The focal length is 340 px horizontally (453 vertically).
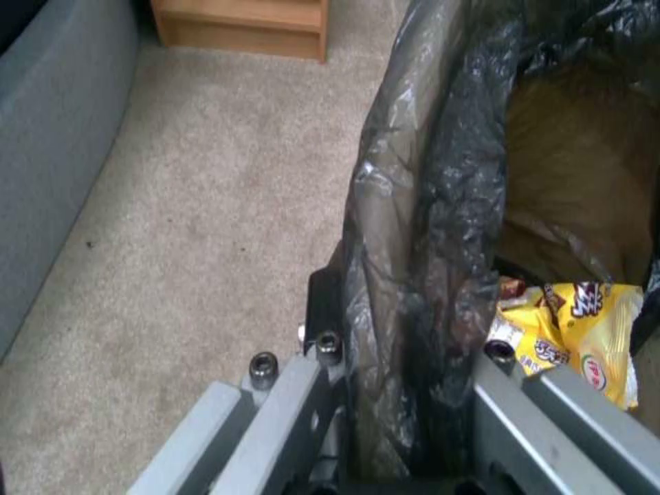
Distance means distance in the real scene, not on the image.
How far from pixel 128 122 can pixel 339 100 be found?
47.6 centimetres

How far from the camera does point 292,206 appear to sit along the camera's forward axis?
651mm

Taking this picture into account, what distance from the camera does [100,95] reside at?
0.60 meters

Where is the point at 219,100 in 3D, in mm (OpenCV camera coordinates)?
(-258, -261, 786)

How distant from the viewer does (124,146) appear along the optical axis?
0.70 m

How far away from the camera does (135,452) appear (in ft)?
1.44

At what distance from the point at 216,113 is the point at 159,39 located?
11.52 inches

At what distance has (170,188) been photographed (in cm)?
65.5

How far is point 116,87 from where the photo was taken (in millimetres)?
671

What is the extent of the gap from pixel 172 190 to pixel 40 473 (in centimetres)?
38.4

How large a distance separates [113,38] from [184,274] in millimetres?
379

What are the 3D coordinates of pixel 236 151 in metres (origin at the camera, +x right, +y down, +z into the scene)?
(-0.198, -0.155, 0.712)

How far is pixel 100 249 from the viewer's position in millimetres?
580

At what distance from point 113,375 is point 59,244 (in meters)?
0.20

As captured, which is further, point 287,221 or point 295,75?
point 295,75

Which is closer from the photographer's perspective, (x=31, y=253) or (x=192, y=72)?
(x=31, y=253)

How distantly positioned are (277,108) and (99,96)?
1.142 ft

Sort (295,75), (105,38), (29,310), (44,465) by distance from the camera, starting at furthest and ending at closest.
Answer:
(295,75), (105,38), (29,310), (44,465)

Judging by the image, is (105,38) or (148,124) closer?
(105,38)

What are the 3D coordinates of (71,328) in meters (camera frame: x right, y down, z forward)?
(-0.396, 0.091, 0.510)

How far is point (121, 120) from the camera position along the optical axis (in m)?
0.72

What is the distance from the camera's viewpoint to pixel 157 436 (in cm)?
45.1

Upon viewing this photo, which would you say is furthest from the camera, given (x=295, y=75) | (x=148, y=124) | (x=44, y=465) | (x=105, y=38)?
(x=295, y=75)
